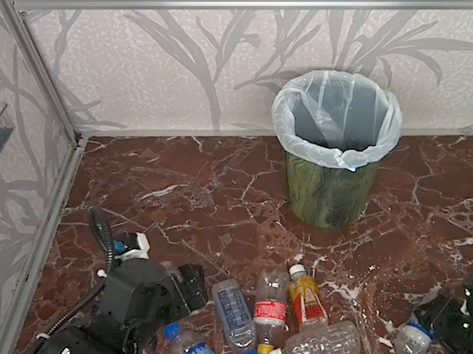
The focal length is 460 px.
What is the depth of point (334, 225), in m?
1.051
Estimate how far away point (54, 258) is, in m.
1.006
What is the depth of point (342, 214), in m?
1.016
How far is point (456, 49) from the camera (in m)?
1.099
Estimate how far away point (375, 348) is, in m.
0.879
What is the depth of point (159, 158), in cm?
119.6
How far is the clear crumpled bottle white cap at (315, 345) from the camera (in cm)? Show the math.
Endpoints: (269, 353), (361, 337)
Physical size ≈ 16.8 cm
Apparent size = √((361 - 269)² + (353 - 337)²) = 93 px
Distance from the camera = focal length × physical size / apparent size = 460 × 16.8 / 93 = 83.1 cm
